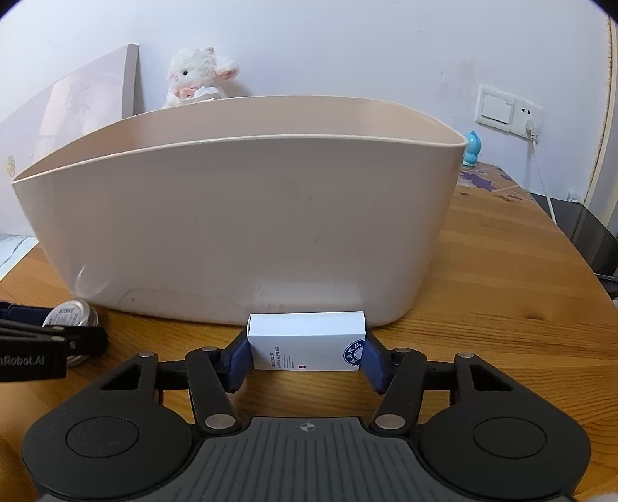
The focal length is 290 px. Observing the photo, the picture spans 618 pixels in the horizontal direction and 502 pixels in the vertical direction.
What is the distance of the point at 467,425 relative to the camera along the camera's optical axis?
51 millimetres

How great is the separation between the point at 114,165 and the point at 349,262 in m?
0.11

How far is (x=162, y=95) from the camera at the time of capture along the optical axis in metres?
0.54

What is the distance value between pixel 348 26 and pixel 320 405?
0.61m

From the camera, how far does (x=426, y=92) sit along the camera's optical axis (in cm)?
46.5

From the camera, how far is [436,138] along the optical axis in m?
0.16

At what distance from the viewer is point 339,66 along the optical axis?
465 mm

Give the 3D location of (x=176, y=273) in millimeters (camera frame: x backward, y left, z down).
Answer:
(-131, 65, 1)

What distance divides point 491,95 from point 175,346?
0.68m

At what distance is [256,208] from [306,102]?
0.20 metres

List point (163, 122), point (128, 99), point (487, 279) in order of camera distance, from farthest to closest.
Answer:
1. point (128, 99)
2. point (163, 122)
3. point (487, 279)

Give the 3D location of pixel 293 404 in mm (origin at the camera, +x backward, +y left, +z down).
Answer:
(-139, 8, 69)

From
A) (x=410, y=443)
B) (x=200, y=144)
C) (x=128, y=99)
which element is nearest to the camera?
(x=410, y=443)

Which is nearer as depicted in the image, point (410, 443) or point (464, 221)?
point (410, 443)

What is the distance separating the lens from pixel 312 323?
132mm

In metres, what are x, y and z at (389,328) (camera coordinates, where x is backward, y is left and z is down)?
(-0.179, -0.052, 0.037)

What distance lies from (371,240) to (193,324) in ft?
0.43

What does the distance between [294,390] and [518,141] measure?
678 millimetres

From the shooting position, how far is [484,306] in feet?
0.63

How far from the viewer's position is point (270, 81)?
1.652 feet

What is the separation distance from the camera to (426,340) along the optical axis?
0.562 feet

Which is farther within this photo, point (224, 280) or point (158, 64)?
point (158, 64)

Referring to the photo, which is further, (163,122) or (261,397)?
(163,122)
